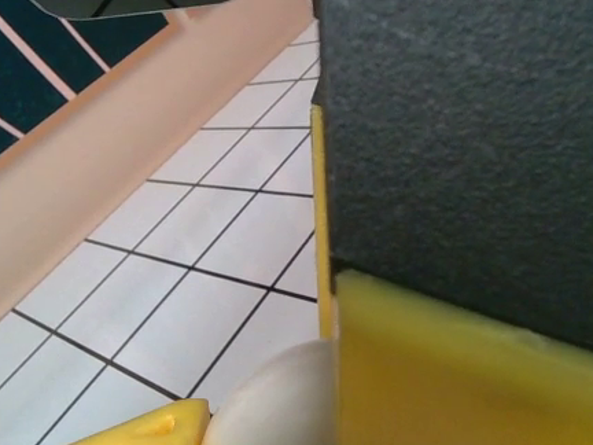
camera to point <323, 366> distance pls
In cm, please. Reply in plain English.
Point <323, 366> is at a depth of 7.6 centimeters.

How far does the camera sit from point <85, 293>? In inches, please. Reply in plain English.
In camera coordinates, point <85, 293> has a depth of 20.7 inches.

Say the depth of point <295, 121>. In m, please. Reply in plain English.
In this image, the depth of point <295, 121> is roughly 0.603 meters.

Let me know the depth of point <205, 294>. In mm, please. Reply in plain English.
The camera sees point <205, 294> at a depth of 440 millimeters.

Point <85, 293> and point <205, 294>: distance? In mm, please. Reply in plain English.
The distance from point <85, 293> to point <205, 294> is 153 millimeters.

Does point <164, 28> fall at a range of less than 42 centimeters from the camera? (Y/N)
N

